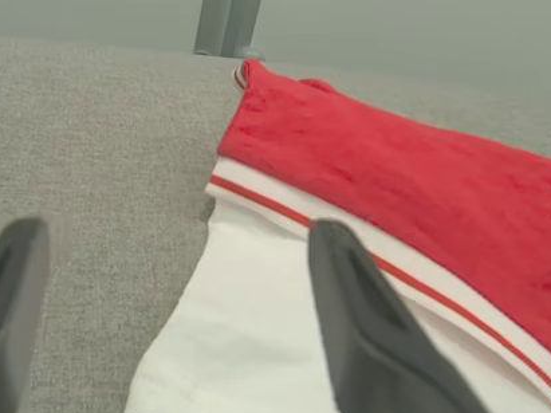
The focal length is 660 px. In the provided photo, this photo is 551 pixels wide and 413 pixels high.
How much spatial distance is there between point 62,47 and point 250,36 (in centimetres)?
39.6

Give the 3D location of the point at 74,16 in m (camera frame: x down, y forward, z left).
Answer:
(-0.205, 0.681, 0.214)

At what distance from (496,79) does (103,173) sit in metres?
0.71

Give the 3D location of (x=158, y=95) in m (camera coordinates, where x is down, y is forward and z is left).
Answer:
(-0.060, 0.351, 0.063)

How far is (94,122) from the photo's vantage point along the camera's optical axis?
1.021 ft

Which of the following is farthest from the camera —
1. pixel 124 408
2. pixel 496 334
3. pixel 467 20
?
pixel 467 20

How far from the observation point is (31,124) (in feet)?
0.97

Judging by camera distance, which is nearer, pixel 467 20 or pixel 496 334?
pixel 496 334

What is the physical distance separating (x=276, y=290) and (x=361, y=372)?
0.490 ft

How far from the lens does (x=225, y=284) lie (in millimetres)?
229

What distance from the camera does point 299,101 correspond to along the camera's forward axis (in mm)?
271

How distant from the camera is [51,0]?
66.4cm

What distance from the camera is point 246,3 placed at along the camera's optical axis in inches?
28.93

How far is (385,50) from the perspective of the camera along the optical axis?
816mm

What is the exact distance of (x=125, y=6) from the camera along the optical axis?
689 millimetres

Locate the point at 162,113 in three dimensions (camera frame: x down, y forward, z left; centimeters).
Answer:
(-4.8, 33.4, 5.8)

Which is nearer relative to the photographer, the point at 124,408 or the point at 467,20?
the point at 124,408

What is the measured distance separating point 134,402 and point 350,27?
0.67 meters

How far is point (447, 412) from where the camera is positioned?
2.98 inches

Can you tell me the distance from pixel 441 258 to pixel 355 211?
35 millimetres

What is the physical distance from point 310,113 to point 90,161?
97 millimetres

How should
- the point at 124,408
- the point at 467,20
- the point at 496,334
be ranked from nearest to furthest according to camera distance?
the point at 124,408 < the point at 496,334 < the point at 467,20
